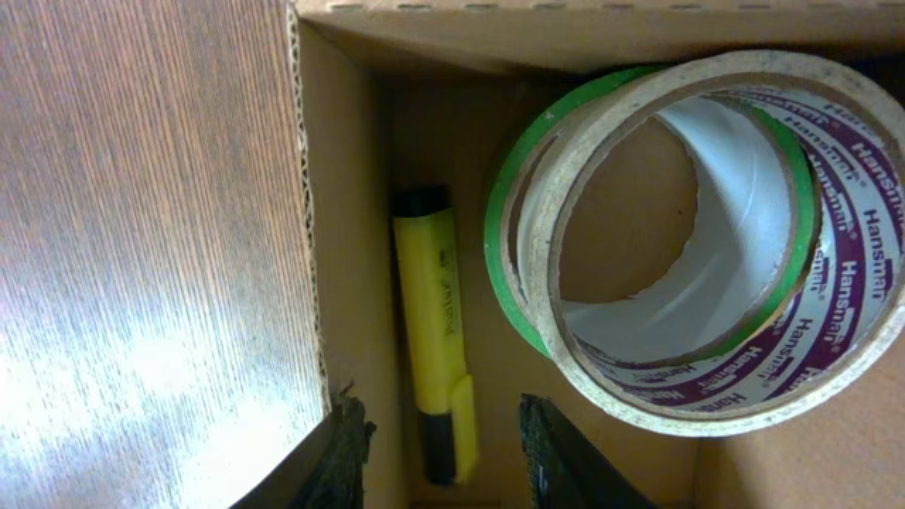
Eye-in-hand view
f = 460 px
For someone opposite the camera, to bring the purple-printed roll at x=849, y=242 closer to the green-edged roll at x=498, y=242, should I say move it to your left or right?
right
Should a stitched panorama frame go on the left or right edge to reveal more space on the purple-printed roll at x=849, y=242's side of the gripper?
right
